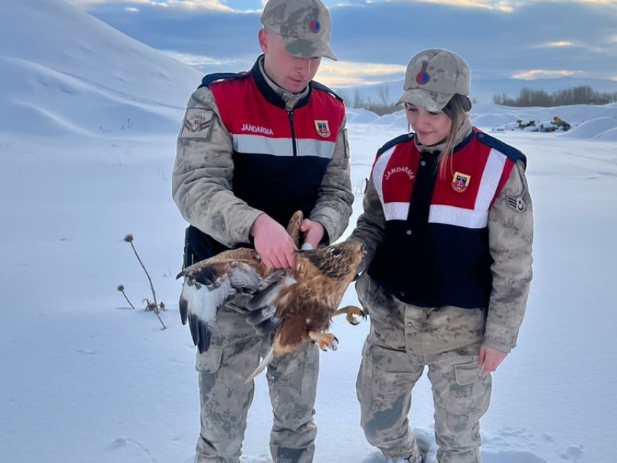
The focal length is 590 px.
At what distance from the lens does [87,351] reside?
3.16m

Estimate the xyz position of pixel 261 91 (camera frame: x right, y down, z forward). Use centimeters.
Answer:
(-17, -50, 212)

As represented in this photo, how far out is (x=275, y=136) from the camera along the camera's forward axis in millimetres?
2107

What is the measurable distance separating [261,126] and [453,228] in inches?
30.5

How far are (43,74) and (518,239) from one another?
17.9m

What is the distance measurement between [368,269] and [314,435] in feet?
2.27

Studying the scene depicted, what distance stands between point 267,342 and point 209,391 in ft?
0.87

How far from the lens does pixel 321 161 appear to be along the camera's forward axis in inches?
86.8

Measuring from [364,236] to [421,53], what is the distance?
73cm

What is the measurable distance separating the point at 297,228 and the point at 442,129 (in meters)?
0.65

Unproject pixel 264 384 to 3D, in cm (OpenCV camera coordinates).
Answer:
(-22, 76, 295)

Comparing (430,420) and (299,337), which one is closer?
(299,337)

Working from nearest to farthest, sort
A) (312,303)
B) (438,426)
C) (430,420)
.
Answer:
(312,303) < (438,426) < (430,420)

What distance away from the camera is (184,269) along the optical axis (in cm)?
183

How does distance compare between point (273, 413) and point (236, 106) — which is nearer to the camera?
point (236, 106)

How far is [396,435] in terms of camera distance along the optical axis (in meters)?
2.31

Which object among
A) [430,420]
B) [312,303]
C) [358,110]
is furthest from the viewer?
[358,110]

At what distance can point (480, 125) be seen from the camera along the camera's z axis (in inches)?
1089

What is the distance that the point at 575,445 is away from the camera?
7.62 ft

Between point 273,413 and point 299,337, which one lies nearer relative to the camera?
point 299,337

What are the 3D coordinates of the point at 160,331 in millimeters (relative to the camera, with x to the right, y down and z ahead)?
(-827, 563, 3397)

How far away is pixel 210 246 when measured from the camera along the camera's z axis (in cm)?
217

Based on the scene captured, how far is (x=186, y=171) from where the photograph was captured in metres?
2.05
